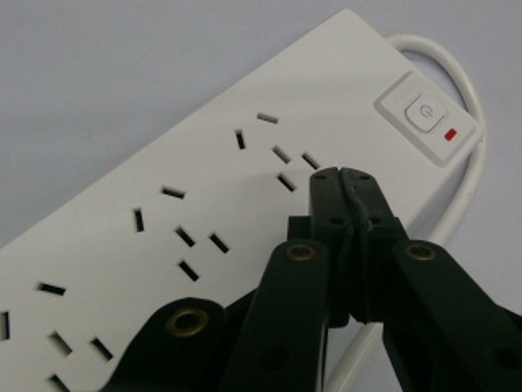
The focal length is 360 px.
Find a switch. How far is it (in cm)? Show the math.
Location: (426, 111)
Edges: (414, 101), (436, 123)
Span in the image = sqrt((436 - 414)^2 + (123 - 101)^2) = 31 px
True span: about 1.3 cm
Distance from the camera = focal length * true span / span in the image = 360 * 1.3 / 31 = 15.1 cm
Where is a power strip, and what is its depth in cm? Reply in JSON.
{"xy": [168, 232], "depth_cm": 11.4}
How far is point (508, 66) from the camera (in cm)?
20.0
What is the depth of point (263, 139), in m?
0.13
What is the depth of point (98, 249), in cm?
10.9
